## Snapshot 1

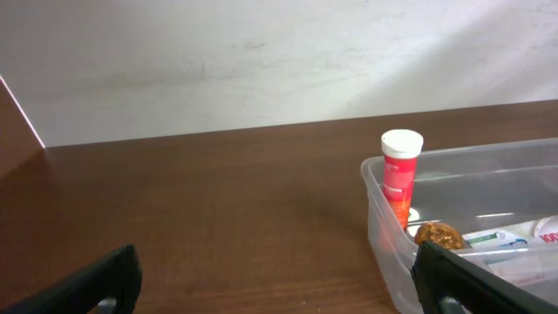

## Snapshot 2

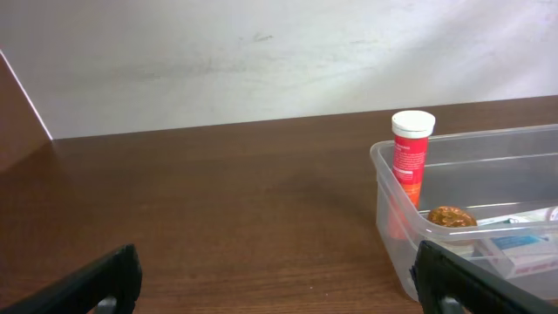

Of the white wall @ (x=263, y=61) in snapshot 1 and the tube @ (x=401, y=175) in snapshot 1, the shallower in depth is the tube.
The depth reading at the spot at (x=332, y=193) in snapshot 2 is 38.7 cm.
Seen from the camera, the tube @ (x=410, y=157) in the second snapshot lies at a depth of 25.0 cm.
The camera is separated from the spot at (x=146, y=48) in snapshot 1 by 54.5 cm.
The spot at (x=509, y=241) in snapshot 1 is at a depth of 27.6 cm.
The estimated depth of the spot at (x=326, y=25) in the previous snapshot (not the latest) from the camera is 52.8 cm.
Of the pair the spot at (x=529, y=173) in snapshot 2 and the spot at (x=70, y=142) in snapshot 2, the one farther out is the spot at (x=70, y=142) in snapshot 2.
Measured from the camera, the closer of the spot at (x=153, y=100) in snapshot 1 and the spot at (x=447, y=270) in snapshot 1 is the spot at (x=447, y=270) in snapshot 1.
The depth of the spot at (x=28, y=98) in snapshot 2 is 60.3 cm.
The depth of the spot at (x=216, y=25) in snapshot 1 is 52.5 cm.
